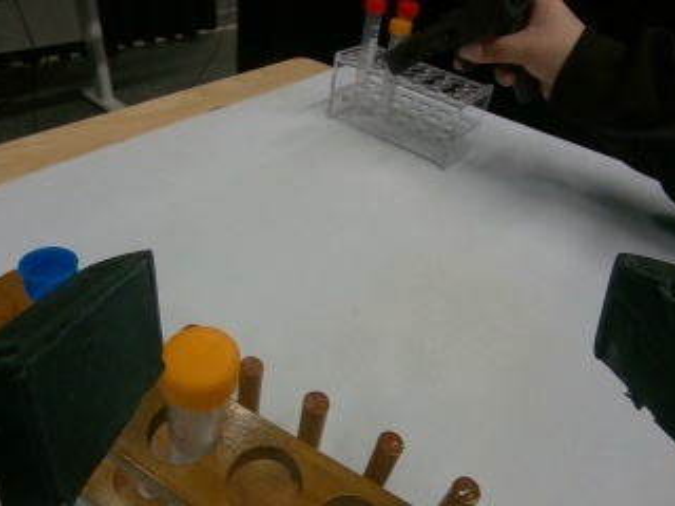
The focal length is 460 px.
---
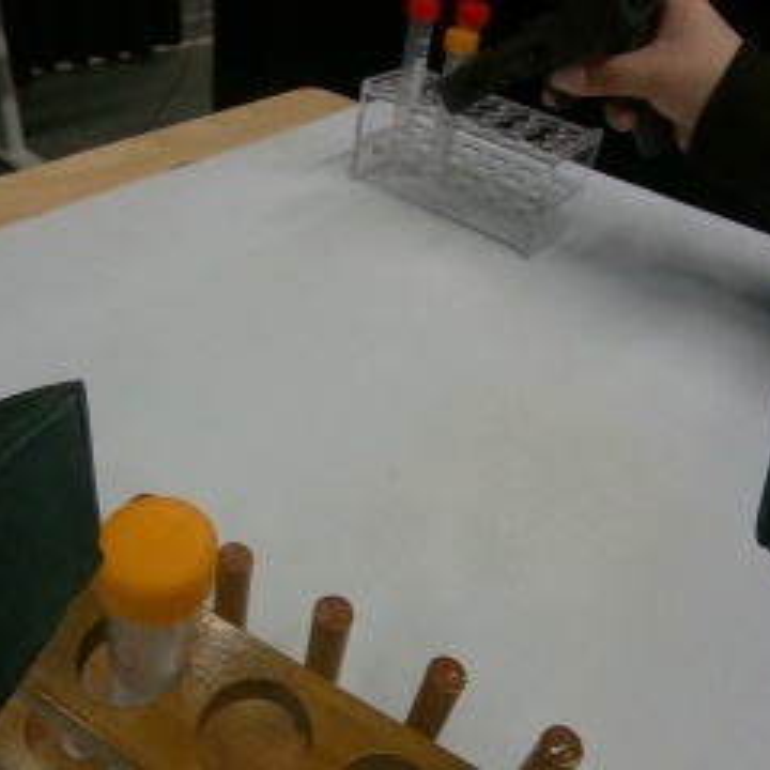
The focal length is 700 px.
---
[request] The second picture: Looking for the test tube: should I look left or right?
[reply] left
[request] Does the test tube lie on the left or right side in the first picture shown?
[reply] left
